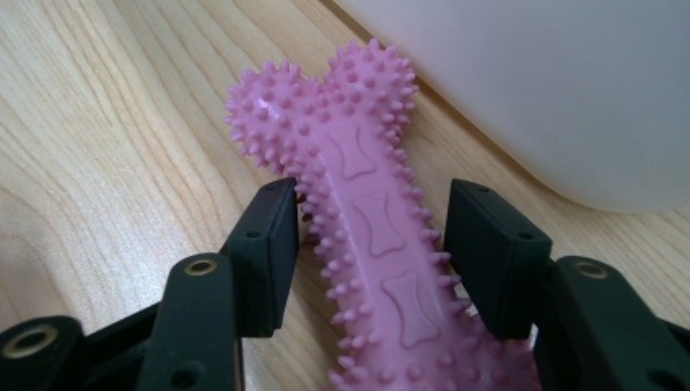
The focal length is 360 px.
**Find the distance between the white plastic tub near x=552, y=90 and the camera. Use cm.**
The white plastic tub near x=552, y=90 sits about 8.1 centimeters away.

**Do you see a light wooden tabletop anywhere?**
yes

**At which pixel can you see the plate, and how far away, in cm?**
This image doesn't seem to have a plate in it.

